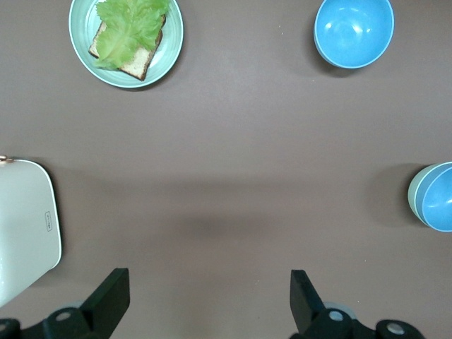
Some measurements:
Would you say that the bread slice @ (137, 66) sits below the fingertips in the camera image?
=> no
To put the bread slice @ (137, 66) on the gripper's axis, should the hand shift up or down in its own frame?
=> up
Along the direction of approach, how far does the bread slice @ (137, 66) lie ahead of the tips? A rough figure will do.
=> 35 centimeters
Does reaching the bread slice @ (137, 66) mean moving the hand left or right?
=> left
